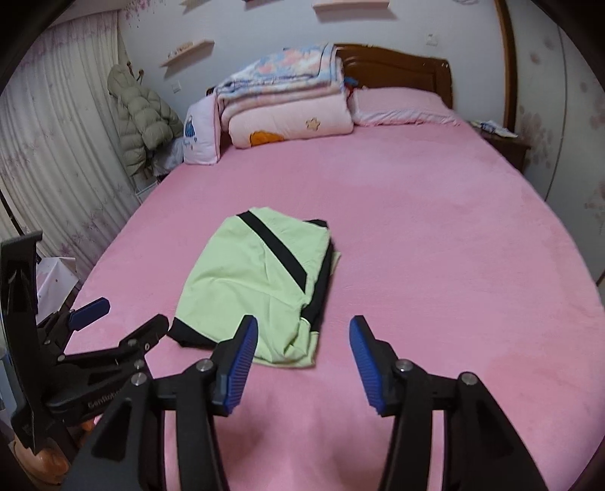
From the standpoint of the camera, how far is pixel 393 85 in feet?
3.617

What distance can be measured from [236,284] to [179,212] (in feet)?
1.761

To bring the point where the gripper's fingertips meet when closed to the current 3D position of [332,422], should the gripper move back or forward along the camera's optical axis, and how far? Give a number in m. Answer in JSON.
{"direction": "forward", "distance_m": 0.127}

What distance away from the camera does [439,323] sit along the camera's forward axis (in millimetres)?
321

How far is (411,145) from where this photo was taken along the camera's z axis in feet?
2.657

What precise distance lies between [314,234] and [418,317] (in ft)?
0.810

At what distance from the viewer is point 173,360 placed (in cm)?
36.2

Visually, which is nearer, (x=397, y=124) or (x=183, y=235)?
(x=183, y=235)

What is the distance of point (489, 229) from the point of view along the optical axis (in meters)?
0.427

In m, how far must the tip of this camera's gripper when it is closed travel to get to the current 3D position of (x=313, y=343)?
0.226

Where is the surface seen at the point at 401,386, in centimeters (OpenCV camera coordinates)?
(3.7, 4.8, 7.2)

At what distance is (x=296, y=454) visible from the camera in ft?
0.752

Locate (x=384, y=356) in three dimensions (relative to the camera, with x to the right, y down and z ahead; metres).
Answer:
(0.034, 0.042, 0.088)

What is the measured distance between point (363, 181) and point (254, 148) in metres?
0.662

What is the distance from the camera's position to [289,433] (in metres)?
0.253

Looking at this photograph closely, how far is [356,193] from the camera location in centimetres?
62.2

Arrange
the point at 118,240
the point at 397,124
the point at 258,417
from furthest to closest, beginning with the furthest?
the point at 397,124 → the point at 118,240 → the point at 258,417

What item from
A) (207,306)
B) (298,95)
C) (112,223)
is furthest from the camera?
(112,223)

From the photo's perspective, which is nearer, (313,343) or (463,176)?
(313,343)

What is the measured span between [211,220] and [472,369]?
2.431 ft

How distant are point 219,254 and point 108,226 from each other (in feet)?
5.343

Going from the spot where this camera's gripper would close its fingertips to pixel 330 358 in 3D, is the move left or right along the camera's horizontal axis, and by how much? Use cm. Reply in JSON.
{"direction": "right", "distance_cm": 4.0}

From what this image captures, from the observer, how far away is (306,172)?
0.765 m

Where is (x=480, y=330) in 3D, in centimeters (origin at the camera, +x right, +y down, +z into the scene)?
(29.4, 11.9, 28.8)

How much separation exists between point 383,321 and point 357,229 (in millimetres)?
241

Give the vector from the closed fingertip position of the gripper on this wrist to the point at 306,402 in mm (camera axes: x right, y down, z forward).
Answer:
(3, 168, 155)
